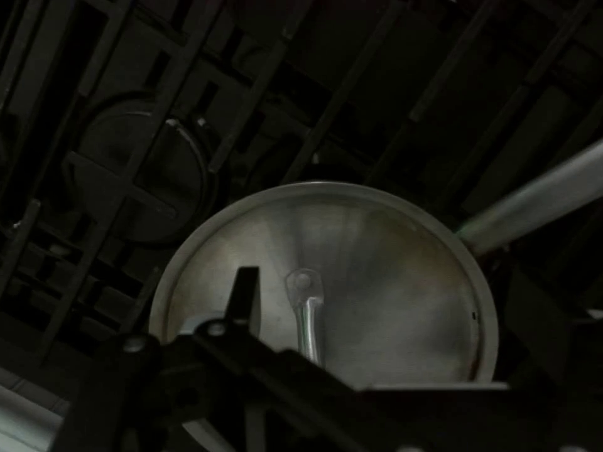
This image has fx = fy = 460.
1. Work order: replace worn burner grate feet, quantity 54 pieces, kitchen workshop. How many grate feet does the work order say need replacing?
The work order calls for 54 pieces to be replaced.
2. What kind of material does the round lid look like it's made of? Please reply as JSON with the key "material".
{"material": "metal"}
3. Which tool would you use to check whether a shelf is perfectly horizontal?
A spirit level
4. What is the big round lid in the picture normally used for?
It is used to cover a pot or pan while cooking, keeping in heat and steam.
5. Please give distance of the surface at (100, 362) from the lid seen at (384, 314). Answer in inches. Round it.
about 7 in
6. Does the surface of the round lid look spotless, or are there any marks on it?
It is not spotless, as there are faint brownish stains on its surface, especially towards the right edge.
